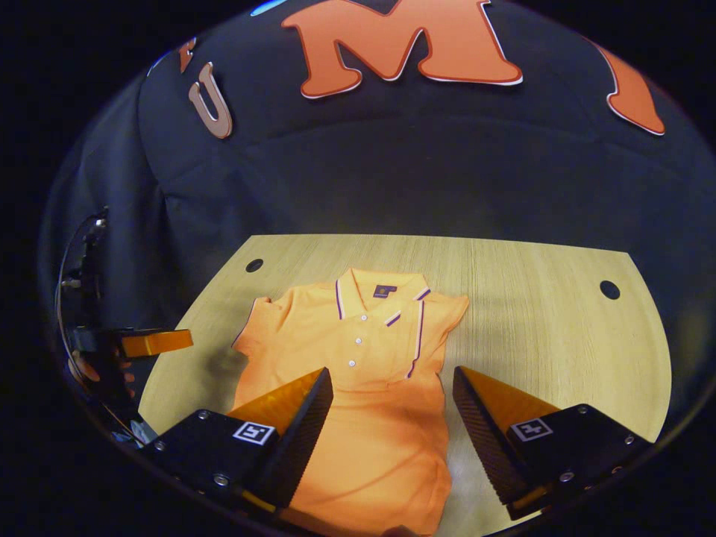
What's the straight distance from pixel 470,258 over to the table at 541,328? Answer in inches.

Around 8.6 in.

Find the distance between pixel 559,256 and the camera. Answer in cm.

37.7 cm from the camera.

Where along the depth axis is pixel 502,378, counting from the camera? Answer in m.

Its depth is about 0.242 m.

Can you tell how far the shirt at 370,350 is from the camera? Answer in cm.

Approximately 32.4 cm.

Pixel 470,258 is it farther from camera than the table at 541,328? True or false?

true

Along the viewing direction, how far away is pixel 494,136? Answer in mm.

That's 285 mm.

